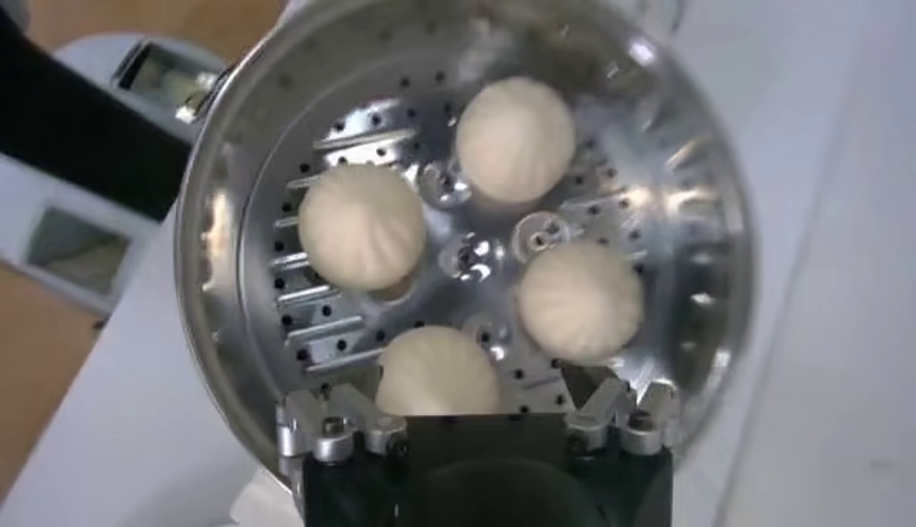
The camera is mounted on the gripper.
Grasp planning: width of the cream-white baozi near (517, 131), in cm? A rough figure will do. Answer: My estimate is 7 cm.
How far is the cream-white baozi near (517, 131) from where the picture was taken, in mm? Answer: It's roughly 270 mm from the lens.
